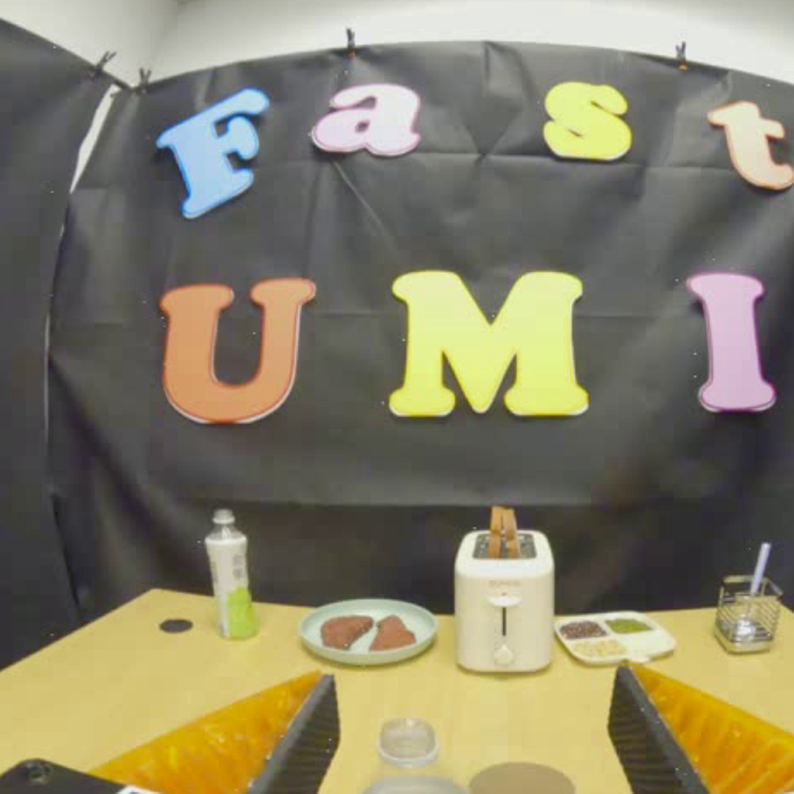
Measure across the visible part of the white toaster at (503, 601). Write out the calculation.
Actual span ≈ 11.9 cm
Opposite edges: (455, 601), (552, 601)
Span in the image = 552 - 455 = 97 px
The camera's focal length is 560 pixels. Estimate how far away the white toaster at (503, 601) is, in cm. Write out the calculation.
Depth = focal length × actual span / span in the image = 560 × 11.9 / 97 = 68.7 cm
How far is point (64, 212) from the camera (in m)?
0.869
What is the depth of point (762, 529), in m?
0.934
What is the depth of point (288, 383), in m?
0.958
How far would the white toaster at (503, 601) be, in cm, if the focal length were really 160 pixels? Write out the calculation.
Depth = focal length × actual span / span in the image = 160 × 11.9 / 97 = 19.6 cm
